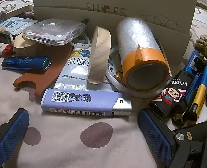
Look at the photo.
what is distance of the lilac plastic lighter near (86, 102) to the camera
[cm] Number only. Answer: 10
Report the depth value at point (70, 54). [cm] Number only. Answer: 15
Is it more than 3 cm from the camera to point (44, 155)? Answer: yes
